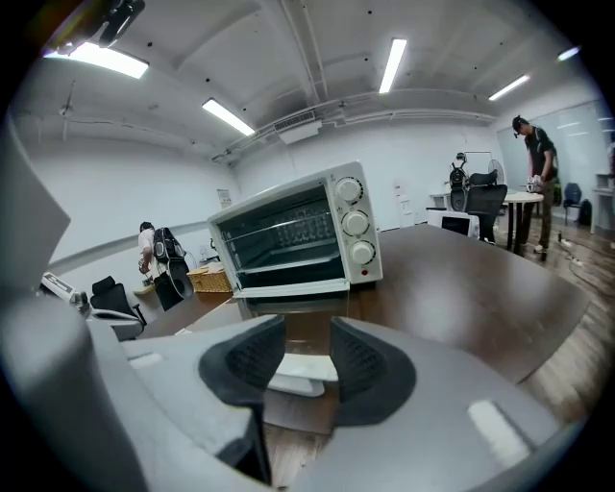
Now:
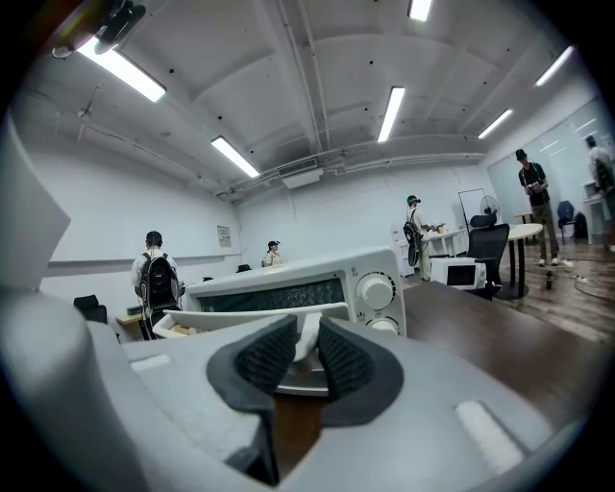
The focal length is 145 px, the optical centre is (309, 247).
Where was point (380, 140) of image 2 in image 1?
[382, 91]
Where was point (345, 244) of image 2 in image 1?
hidden
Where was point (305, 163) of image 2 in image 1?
[301, 116]
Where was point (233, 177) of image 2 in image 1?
[228, 137]
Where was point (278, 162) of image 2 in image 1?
[273, 117]
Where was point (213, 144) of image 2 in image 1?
[204, 107]
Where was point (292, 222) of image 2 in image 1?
[292, 179]
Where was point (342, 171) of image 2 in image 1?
[342, 123]
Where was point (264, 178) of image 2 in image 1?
[260, 135]
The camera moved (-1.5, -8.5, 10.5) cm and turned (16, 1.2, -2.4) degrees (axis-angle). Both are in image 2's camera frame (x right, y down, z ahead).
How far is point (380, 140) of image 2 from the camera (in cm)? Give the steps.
Match in image 1: (382, 91)
Lens distortion: too large to triangulate
Depth by eye: about 232.3 cm
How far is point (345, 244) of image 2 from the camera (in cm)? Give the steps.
Match in image 1: hidden, so can't triangulate
Depth by eye: about 357.6 cm
